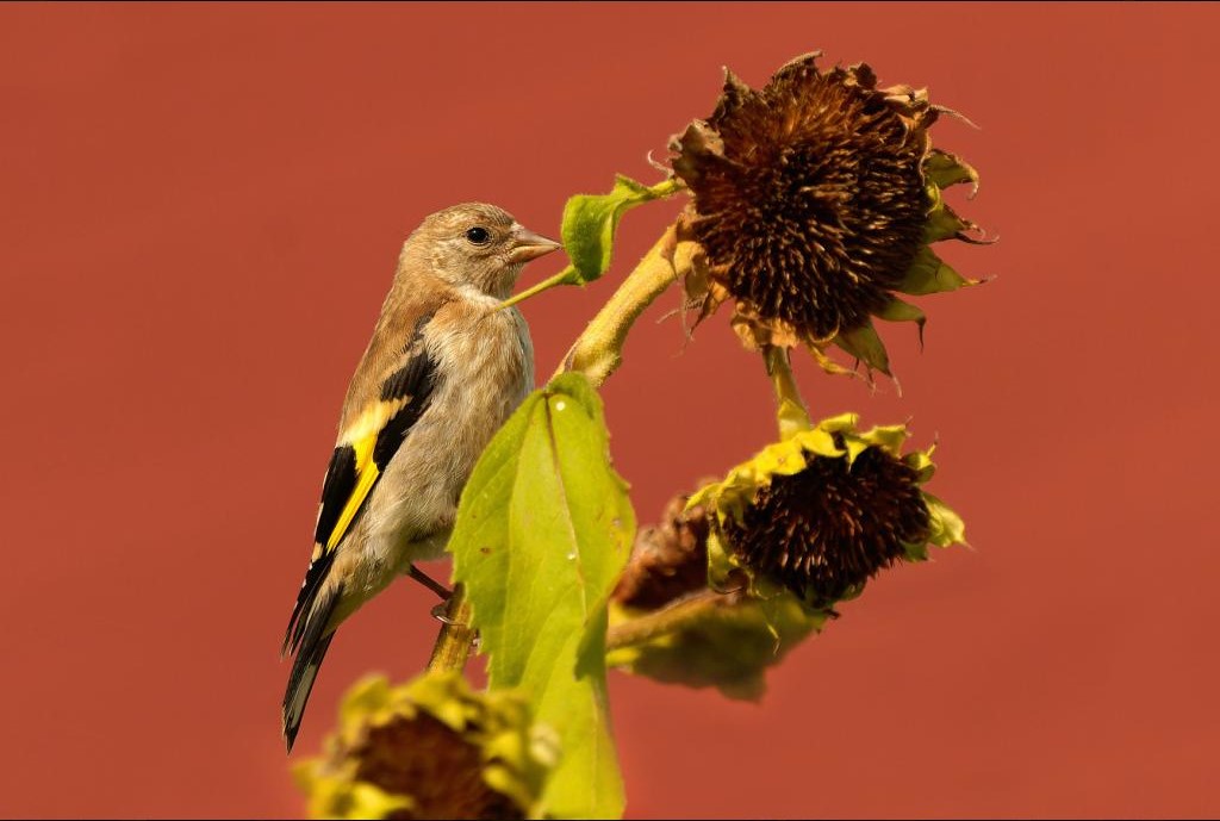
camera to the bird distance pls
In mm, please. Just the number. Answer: 423
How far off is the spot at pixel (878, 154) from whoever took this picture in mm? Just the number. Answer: 275
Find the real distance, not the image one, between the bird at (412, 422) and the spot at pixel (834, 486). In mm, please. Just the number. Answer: 165
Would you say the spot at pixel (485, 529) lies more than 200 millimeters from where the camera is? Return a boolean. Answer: true
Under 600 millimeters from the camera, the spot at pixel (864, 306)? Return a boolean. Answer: true
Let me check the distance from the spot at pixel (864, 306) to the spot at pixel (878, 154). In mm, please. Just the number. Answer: 21
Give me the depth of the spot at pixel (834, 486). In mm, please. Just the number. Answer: 275
